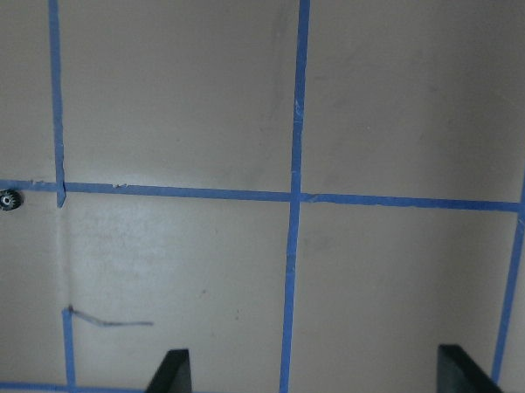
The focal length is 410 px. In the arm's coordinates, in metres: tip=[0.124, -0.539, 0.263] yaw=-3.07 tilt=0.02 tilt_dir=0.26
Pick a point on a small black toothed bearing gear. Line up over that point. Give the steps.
Small black toothed bearing gear: pixel (10, 200)
Spot straight below the gripper: (297, 234)
Offset right in the image ≈ -0.299 m
Offset up in the image ≈ 0.043 m
Image right, in the arm's axes = (cos(yaw), sin(yaw)) = (cos(-3.07), sin(-3.07)) = (-0.997, -0.072)
Image up, in the arm's axes = (-sin(yaw), cos(yaw)) = (0.072, -0.997)
Move = offset right × image right + offset up × image up = -0.299 × (-0.997, -0.072) + 0.043 × (0.072, -0.997) = (0.301, -0.021) m
New position = tip + move = (0.124, -0.539) + (0.301, -0.021) = (0.425, -0.560) m
Distance to move = √(0.301² + (-0.021)²) = 0.302 m
Lined up before moving (within 0.02 m)? 0.302 ≥ 0.02, so no
